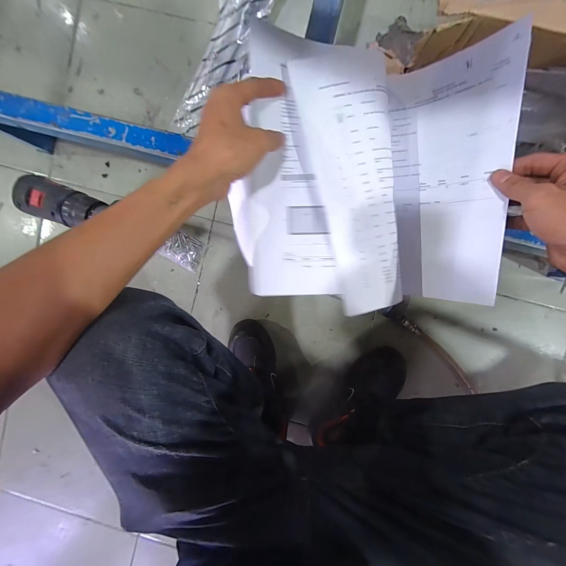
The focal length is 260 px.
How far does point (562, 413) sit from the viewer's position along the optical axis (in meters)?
0.216

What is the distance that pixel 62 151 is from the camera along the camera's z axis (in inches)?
22.39

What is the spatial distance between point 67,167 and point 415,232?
28.41 inches

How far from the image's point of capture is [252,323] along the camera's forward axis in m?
0.542

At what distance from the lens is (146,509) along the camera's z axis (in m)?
0.239

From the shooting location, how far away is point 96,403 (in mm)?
190

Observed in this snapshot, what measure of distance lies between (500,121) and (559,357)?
0.537 m

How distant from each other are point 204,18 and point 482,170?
62.7 centimetres

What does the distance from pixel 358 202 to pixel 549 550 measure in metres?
0.346

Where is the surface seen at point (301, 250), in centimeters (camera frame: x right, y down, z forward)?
(2.1, -3.8, 30.0)

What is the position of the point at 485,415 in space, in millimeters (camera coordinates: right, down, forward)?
(205, 134, 259)

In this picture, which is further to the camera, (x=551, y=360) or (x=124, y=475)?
(x=551, y=360)

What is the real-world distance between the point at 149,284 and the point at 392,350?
21.98 inches

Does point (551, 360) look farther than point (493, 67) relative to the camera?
Yes

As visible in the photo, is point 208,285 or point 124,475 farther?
point 208,285

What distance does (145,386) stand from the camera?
0.645ft

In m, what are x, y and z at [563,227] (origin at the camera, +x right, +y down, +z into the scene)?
(0.232, -0.046, 0.211)

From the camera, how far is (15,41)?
55.1 centimetres

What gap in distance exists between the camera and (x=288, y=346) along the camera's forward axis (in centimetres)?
58.8

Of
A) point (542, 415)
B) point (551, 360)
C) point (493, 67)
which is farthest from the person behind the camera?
point (551, 360)

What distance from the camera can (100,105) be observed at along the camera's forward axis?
562mm

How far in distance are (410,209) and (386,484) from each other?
0.347 meters

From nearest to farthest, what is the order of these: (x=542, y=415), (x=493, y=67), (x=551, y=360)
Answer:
(x=542, y=415) < (x=493, y=67) < (x=551, y=360)
